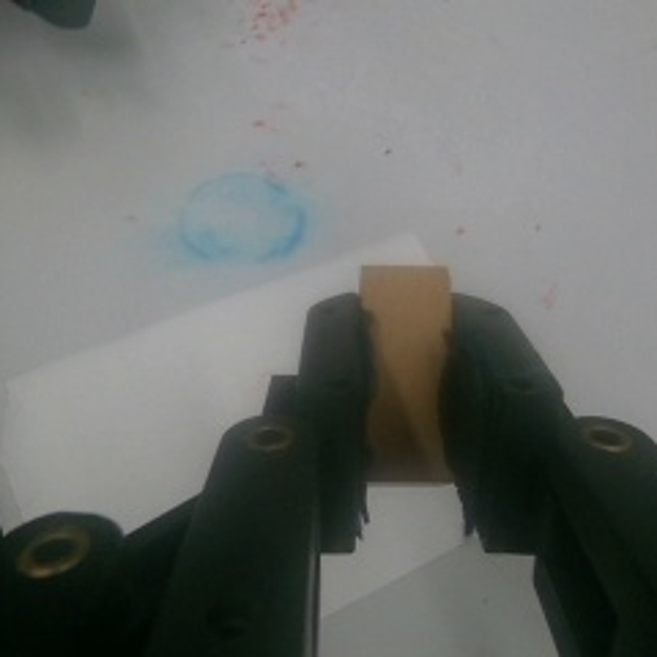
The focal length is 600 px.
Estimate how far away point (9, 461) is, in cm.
18.0
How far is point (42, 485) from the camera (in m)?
0.177
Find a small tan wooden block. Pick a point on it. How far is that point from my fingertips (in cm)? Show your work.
Where the fingertips would meet: pixel (401, 362), depth ≈ 11.2 cm
Small tan wooden block: pixel (406, 294), depth ≈ 10.9 cm
Ahead = object depth - fingertip depth = 10.9 - 11.2 = -0.3 cm
Right of the fingertips ≈ 0.1 cm
Down from the fingertips ≈ -1.3 cm
Distance = √(ahead² + right² + down²) = √((-0.3)² + 0.1² + (-1.3)²) = 1.3 cm
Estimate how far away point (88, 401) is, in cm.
19.1
